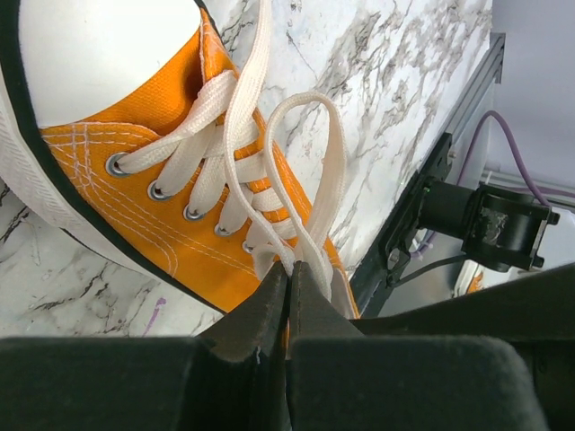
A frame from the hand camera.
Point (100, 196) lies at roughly 0.128 m from the camera.
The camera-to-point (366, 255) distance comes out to 0.412 m.
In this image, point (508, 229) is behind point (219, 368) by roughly 0.351 m.
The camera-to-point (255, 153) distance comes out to 0.151 m.
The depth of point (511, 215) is 0.393 m.
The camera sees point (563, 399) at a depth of 0.115 m.
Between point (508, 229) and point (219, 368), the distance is 0.425 m.
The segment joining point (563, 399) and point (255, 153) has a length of 0.133 m.
